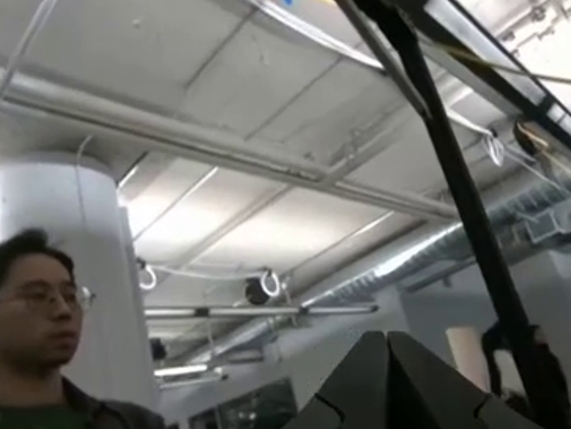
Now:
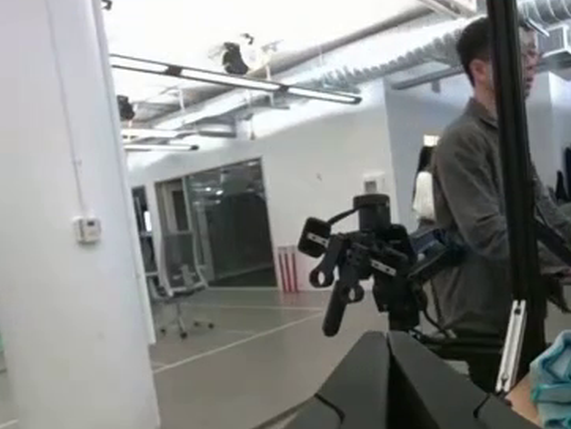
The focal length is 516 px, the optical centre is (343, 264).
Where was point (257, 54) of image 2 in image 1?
[276, 283]
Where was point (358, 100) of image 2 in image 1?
[375, 307]
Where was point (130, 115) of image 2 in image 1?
[162, 355]
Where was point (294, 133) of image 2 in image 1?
[318, 348]
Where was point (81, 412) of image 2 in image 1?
out of view
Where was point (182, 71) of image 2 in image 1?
[209, 311]
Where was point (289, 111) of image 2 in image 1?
[311, 328]
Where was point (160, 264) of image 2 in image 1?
out of view
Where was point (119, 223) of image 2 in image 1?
out of view
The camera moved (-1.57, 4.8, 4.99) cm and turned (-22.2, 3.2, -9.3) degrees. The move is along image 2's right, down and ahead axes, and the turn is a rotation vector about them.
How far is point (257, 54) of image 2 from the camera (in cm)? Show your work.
Match in image 1: (276, 283)
Lens distortion: small
Corrected for the turn = (276, 283) rotated by (22.2, -3.2, 9.3) degrees = (255, 60)
Shift in y = 60 - 54 = 6 px, too small to triangulate
Estimated depth ≈ 534.0 cm
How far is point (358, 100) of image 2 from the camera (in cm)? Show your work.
Match in image 1: (375, 307)
Lens distortion: small
Corrected for the turn = (375, 307) rotated by (22.2, -3.2, 9.3) degrees = (356, 105)
Shift in y = 105 - 100 = 5 px, too small to triangulate
Estimated depth ≈ 576.0 cm
